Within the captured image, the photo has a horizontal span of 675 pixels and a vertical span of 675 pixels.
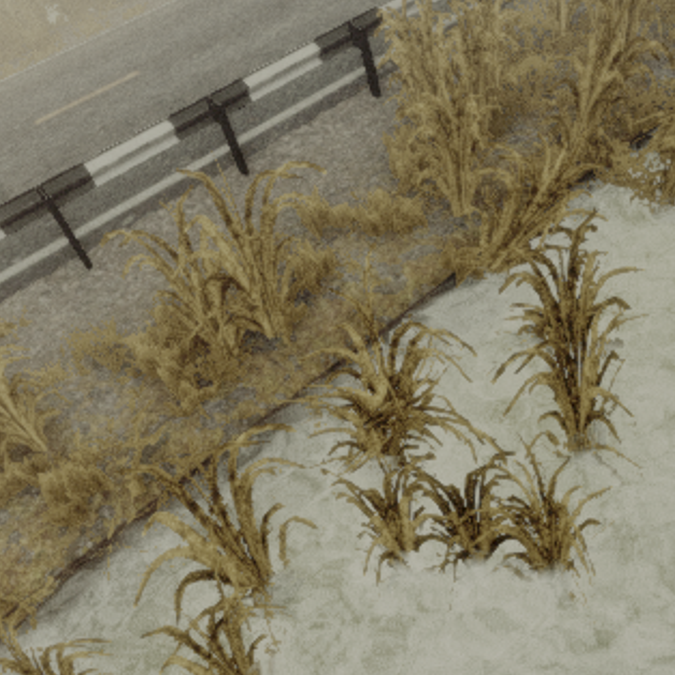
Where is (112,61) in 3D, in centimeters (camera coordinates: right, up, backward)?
(-382, 476, -1143)

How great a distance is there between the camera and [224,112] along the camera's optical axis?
7242mm

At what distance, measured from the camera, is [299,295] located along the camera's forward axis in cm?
599

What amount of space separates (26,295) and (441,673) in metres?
5.33

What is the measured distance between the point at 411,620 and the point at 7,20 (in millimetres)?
14833

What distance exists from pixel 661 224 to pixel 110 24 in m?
12.4

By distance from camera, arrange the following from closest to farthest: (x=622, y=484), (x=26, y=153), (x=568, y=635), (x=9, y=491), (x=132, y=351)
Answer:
1. (x=568, y=635)
2. (x=622, y=484)
3. (x=9, y=491)
4. (x=132, y=351)
5. (x=26, y=153)

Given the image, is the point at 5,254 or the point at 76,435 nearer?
the point at 76,435

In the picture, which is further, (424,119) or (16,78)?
(16,78)

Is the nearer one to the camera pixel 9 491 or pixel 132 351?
pixel 9 491

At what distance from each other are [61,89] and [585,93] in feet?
28.5

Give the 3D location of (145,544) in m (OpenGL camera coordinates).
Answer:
(-1.34, -1.42, -4.99)

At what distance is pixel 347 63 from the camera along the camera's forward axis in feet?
29.4

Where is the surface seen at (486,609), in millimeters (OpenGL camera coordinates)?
(951, -1694, -4507)

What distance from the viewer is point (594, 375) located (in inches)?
170

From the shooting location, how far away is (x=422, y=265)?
5.98 meters

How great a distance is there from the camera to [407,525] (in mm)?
4068

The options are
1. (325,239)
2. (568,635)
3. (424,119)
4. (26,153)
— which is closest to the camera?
(568,635)

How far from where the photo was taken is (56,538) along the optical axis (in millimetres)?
4958

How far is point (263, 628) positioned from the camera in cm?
483

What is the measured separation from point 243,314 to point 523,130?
3.73m

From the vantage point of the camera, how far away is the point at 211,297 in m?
4.97

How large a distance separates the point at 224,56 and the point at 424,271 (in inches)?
240
